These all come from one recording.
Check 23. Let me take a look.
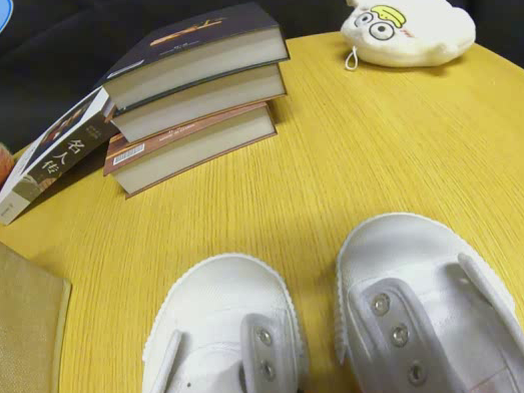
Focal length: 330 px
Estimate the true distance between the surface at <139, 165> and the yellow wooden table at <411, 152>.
238 millimeters
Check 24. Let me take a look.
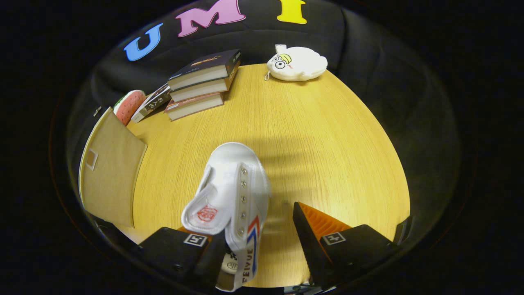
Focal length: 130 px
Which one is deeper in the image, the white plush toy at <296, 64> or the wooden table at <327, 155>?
the white plush toy
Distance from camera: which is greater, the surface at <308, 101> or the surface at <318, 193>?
the surface at <308, 101>
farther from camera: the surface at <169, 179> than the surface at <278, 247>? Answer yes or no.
yes
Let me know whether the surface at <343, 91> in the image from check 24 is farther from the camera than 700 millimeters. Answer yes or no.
no
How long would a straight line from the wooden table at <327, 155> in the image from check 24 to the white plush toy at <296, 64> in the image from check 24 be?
295 millimeters
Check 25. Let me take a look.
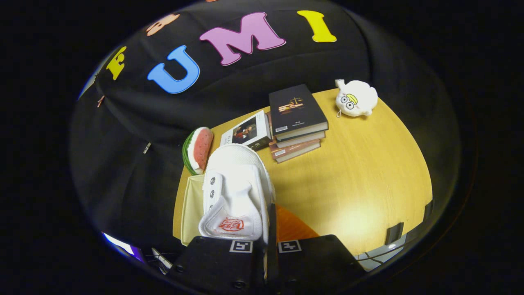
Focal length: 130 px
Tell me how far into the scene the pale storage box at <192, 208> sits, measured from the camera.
324 millimeters
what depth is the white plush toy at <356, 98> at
363 millimeters
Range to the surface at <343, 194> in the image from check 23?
233 millimeters
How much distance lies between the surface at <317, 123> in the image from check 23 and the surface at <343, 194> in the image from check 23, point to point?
110 millimeters
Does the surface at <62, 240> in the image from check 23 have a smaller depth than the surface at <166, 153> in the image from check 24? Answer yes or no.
no
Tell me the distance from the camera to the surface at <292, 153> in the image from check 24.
221 millimeters
